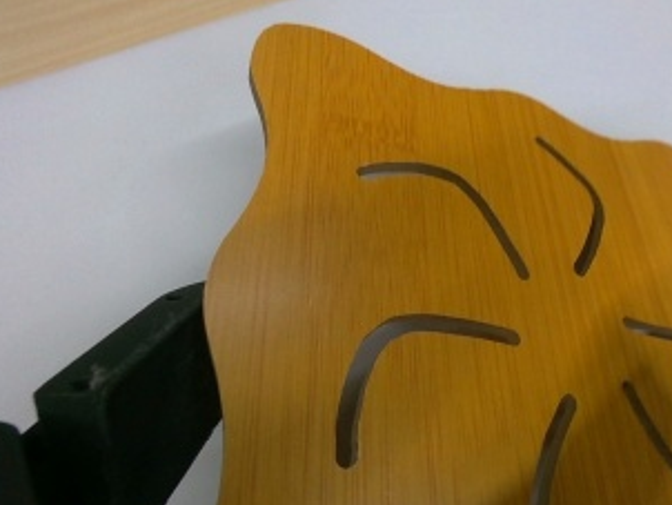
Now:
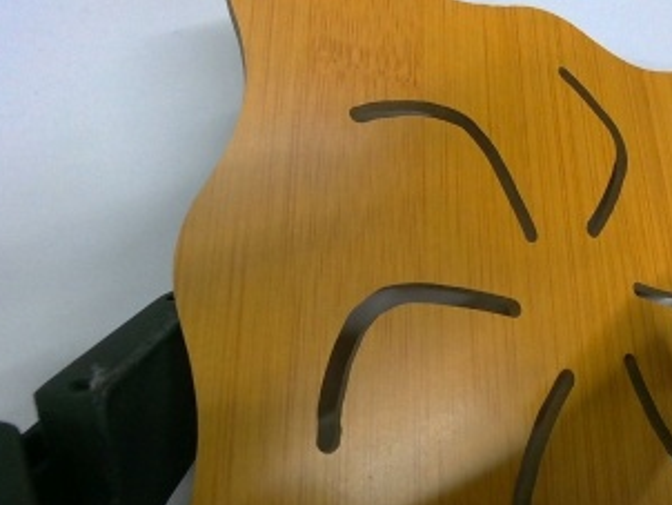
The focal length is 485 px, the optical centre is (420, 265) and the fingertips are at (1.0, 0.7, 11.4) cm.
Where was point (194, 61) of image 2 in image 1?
[219, 158]
